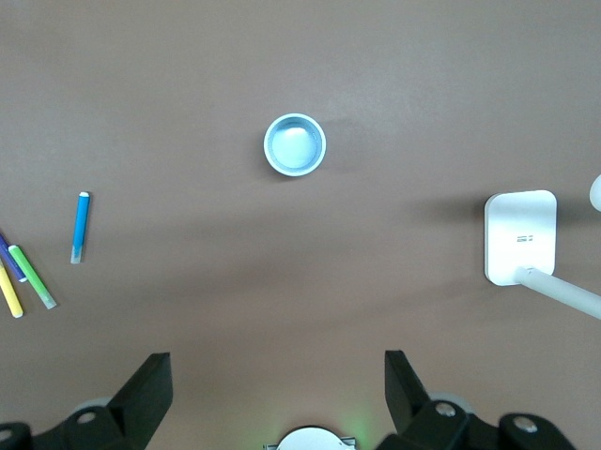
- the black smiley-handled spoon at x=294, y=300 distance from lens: No black smiley-handled spoon in view.
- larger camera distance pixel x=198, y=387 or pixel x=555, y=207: Pixel x=198, y=387.
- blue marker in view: Yes.
